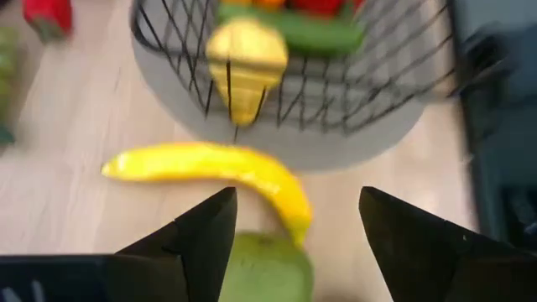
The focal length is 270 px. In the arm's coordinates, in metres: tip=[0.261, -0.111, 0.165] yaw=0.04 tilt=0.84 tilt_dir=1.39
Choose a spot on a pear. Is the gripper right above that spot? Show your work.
Pear: pixel (264, 268)
Where the gripper would land: (250, 241)
Offset right in the image ~ 0.010 m
Offset up in the image ~ -0.019 m
Image right, in the arm's axes = (cos(yaw), sin(yaw)) = (cos(0.04), sin(0.04)) = (0.999, 0.040)
Image up, in the arm's axes = (-sin(yaw), cos(yaw)) = (-0.040, 0.999)
Move = offset right * image right + offset up * image up = 0.010 * (0.999, 0.040) + (-0.019) * (-0.040, 0.999) = (0.011, -0.019) m
Goal = tip + move = (0.261, -0.111) + (0.011, -0.019) = (0.272, -0.130) m
Distance to move = sqrt(0.011**2 + (-0.019)**2) = 0.022 m
Lined up (within 0.02 m)? 0.022 >= 0.02, so no
